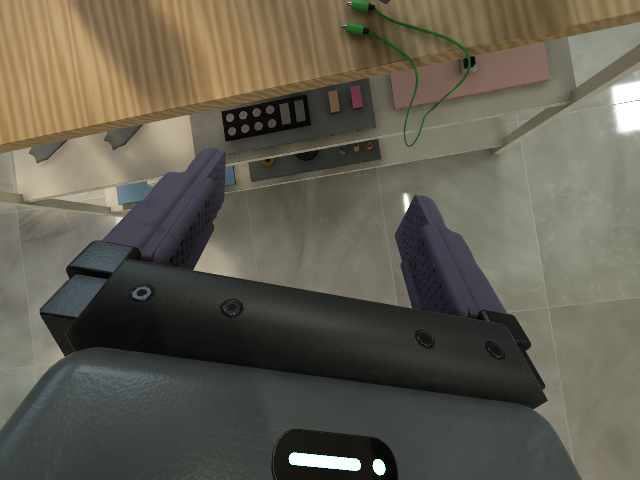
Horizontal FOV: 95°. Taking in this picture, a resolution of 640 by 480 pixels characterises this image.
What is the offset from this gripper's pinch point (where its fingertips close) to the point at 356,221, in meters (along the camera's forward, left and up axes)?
(1.178, -0.167, 0.062)

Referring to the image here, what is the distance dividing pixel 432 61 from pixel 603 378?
1.51m

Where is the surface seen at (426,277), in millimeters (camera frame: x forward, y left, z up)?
(121, -44, -16)

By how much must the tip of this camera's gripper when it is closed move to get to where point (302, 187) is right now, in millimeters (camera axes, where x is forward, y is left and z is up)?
(1207, 81, 222)

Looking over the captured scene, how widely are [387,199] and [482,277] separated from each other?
1250 millimetres

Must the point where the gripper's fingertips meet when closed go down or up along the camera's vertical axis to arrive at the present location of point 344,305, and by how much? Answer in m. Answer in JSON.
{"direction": "down", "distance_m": 0.038}

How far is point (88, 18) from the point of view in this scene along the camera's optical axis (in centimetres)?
54.3

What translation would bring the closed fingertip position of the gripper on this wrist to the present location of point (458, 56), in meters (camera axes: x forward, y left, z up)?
(0.336, -0.233, 0.285)

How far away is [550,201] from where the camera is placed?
1.24 meters

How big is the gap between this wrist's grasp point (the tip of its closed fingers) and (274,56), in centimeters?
46.5

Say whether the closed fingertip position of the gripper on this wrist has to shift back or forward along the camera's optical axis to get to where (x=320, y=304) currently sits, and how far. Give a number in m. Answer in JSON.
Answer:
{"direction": "back", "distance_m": 0.085}

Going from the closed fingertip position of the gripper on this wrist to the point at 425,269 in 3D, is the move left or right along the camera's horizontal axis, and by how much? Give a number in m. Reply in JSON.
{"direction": "right", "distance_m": 0.046}

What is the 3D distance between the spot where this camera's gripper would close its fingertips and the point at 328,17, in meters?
0.49

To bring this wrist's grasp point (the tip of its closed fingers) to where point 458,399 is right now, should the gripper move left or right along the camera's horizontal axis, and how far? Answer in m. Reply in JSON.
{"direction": "right", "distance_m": 0.028}

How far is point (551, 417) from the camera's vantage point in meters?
1.23

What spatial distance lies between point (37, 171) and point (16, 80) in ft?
1.86

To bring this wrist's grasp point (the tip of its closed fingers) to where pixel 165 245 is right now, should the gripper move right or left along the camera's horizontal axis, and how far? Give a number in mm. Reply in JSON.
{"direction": "left", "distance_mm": 44}

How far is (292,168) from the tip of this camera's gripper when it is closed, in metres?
1.13

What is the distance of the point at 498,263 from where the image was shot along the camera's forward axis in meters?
1.26

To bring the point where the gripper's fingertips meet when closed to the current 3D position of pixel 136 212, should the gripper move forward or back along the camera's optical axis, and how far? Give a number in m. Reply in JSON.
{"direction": "back", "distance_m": 0.062}
